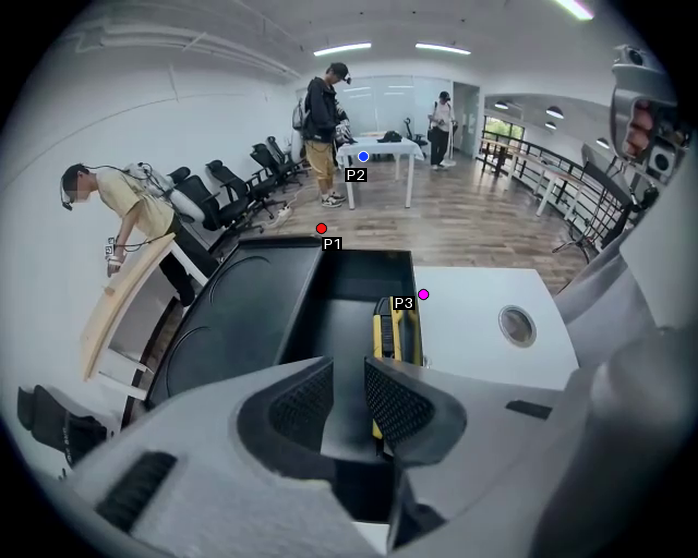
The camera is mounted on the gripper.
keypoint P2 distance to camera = 4.3 meters
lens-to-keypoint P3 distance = 0.2 meters
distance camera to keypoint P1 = 1.9 meters
